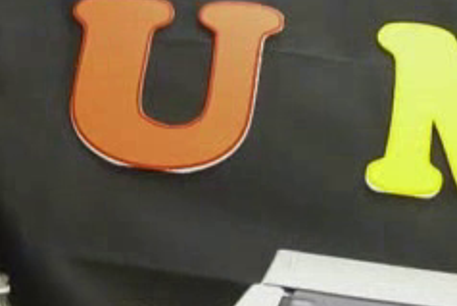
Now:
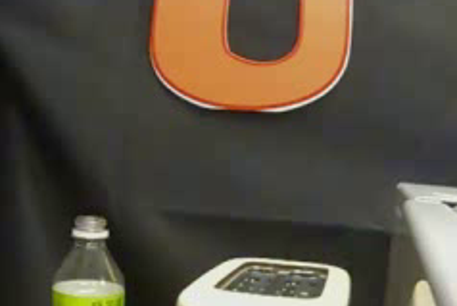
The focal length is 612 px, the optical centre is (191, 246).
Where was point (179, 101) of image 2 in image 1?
[93, 156]
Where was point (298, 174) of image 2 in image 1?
[193, 229]
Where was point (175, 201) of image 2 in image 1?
[84, 248]
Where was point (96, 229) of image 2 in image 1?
out of view
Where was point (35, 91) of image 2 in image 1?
out of view
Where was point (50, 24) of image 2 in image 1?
out of view
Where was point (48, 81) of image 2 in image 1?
out of view
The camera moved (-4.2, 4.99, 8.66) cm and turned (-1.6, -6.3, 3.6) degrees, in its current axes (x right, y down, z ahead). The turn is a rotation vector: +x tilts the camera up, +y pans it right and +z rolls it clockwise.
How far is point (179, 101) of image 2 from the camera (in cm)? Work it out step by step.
Match in image 1: (93, 156)
Lens distortion: too large to triangulate
Depth by eye: about 78.3 cm
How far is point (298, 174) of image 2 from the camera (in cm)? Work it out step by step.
Match in image 1: (193, 229)
Lens distortion: too large to triangulate
Depth by eye: about 76.3 cm
